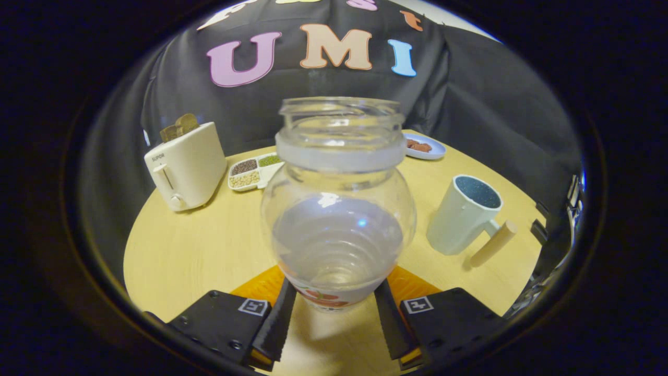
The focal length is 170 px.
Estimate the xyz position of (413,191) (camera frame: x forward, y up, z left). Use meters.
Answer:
(0.320, 0.006, -0.151)

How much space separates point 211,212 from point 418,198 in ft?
1.295

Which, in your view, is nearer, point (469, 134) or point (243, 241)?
point (243, 241)

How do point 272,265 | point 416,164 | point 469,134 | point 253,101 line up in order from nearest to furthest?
point 272,265 → point 416,164 → point 253,101 → point 469,134

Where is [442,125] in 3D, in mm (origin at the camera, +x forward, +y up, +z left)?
(899, 528, -694)

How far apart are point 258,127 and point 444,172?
26.19 inches

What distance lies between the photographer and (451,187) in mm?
173

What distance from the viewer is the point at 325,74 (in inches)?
20.52

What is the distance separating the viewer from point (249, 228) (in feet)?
0.768

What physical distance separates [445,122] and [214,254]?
130.8 centimetres

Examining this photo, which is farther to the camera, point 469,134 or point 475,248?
point 469,134

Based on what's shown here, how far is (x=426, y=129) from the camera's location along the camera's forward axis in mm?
843

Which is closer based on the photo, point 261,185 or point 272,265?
point 272,265

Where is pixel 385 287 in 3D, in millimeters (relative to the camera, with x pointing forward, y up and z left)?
(92, -69, -31)

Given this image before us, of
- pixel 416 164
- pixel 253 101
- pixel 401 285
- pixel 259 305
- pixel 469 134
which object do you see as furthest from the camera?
pixel 469 134

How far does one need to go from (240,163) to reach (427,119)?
976mm

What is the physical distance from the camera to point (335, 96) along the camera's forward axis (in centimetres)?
60.2

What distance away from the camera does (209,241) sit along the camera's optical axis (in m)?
0.202

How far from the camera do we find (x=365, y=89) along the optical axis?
62.0cm

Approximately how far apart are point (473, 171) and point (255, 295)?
1.936ft

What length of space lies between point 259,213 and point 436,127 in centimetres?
111.5

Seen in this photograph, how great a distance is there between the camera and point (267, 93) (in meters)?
0.495

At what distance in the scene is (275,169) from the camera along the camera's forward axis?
0.354 metres
